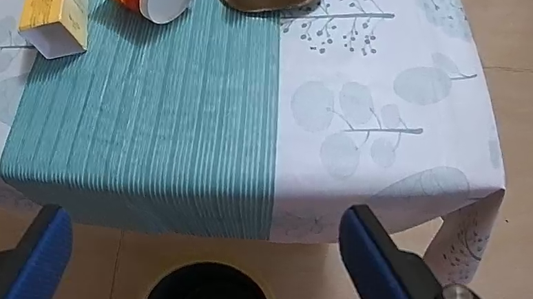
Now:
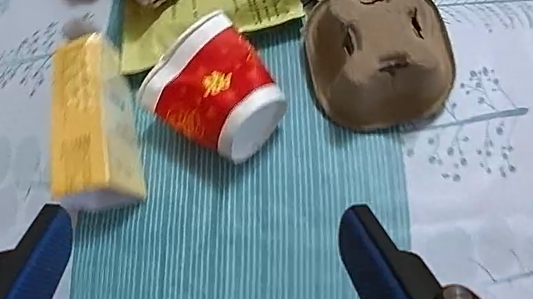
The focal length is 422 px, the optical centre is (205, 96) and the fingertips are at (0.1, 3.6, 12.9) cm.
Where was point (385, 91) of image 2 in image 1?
out of view
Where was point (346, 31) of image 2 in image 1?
out of view
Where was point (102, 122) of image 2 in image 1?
out of view
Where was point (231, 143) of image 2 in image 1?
[148, 0]
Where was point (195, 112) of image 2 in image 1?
out of view
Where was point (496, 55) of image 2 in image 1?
out of view
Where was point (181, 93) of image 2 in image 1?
out of view
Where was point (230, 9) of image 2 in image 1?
out of view
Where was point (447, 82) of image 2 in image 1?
out of view
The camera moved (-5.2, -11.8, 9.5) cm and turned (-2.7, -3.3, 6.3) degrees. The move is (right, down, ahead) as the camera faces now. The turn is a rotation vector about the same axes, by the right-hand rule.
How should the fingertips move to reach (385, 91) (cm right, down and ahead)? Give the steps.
Match in image 1: out of view, so can't triangulate
Estimated depth: about 24.0 cm
Right of the camera: about 11.0 cm
Down from the camera: about -0.3 cm
Offset = (right, down, depth) - fingertips = (11.0, -0.3, 24.0) - (0.1, 3.6, 12.9) = (10.9, -3.9, 11.1) cm
Would closing now pinch that exact spot? no
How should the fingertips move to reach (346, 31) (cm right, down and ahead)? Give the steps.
Match in image 1: out of view, so can't triangulate
Estimated depth: about 24.6 cm
Right of the camera: about 8.6 cm
Down from the camera: about -4.0 cm
Offset = (right, down, depth) - fingertips = (8.6, -4.0, 24.6) - (0.1, 3.6, 12.9) = (8.5, -7.6, 11.7) cm
Would closing now pinch that exact spot? no
